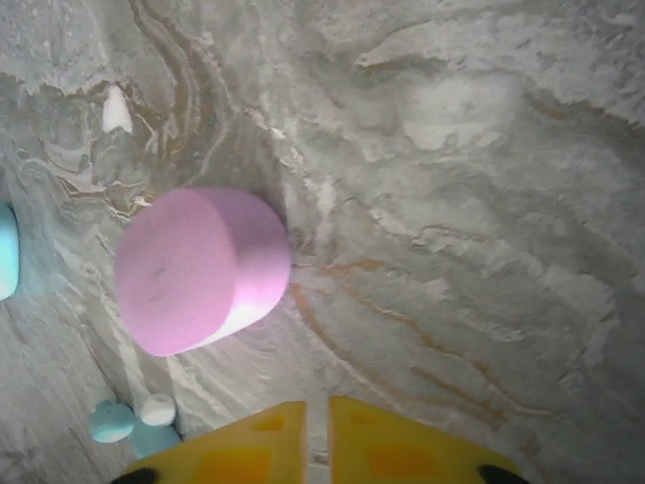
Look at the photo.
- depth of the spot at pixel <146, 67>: 155mm
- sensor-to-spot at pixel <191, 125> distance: 144mm
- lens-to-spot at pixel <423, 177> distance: 99mm
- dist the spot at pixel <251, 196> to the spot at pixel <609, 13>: 86mm
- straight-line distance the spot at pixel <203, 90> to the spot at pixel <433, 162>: 80mm
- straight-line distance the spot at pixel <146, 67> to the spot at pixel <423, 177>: 112mm
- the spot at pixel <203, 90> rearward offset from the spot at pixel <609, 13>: 62mm
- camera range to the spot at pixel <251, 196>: 122mm
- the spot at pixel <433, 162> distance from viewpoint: 97mm
